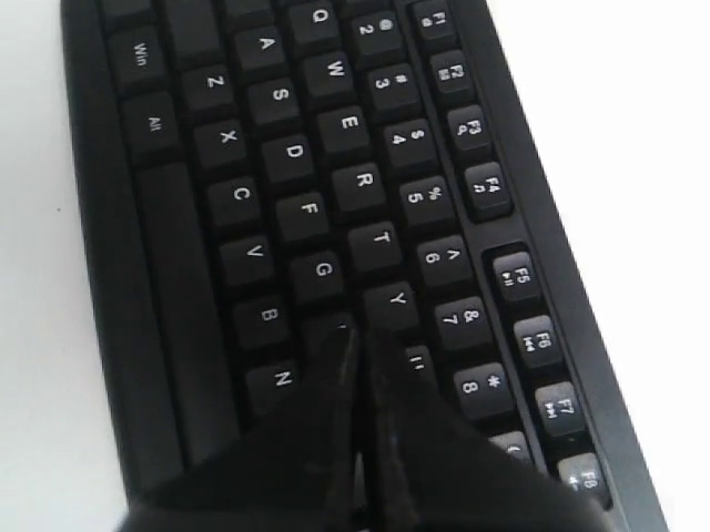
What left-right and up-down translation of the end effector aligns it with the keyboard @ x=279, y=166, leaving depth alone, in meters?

left: 0.024 m, then up: 0.037 m

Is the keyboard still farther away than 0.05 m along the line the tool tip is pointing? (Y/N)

Y

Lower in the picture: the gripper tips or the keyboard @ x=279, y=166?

the gripper tips

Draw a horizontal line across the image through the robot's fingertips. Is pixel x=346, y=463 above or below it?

below

